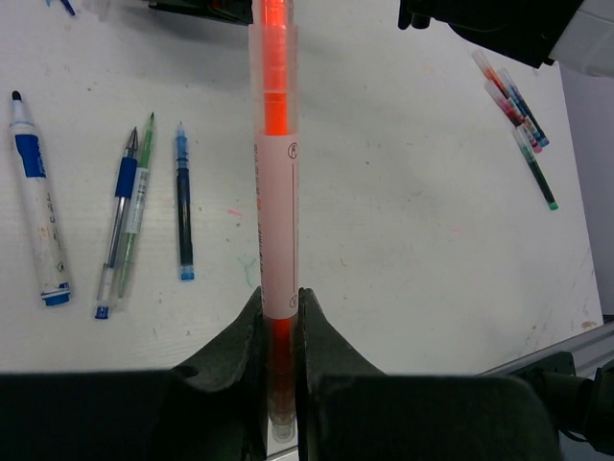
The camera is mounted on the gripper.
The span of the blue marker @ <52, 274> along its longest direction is 13.9 cm.
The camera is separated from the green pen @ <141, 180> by 26.8 cm.
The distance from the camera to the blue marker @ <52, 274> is 22.9 cm.
